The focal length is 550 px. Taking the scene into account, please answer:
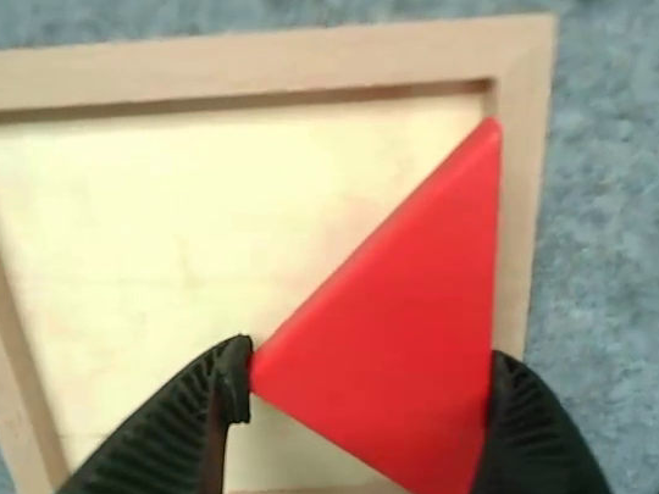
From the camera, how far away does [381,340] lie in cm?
10.4

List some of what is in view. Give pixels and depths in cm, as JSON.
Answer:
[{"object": "wooden tray", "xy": [222, 56], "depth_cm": 9.7}]

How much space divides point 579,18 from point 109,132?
89 mm

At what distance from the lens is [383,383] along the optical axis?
0.107m

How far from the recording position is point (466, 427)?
0.110 metres

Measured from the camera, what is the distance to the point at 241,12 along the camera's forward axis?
0.331 ft

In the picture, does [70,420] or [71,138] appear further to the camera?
[70,420]

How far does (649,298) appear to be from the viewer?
0.123 m

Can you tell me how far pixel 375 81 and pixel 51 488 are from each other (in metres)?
0.123

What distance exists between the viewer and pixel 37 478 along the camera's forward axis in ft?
0.435

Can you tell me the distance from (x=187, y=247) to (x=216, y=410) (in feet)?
0.115

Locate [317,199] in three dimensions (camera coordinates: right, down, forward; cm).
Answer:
(-0.2, -1.0, 11.1)

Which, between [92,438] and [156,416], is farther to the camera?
[92,438]

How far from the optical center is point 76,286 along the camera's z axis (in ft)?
0.391

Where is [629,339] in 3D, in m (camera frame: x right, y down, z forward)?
(0.068, 0.021, 0.127)

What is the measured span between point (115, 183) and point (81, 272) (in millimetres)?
23

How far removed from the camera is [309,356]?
106 mm
